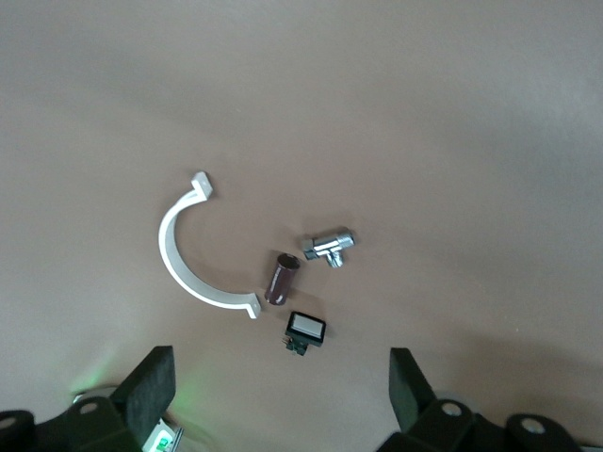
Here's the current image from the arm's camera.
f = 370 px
The depth of the white clamp at pixel (171, 252) is 0.461m.
The direct distance between the white clamp at pixel (171, 252) and the spot at (392, 142) works out to 0.297m.
From the spot at (194, 175) to the spot at (356, 73) it is 0.210m.
The spot at (122, 334) lies at a distance from the spot at (567, 426) of about 0.674m.
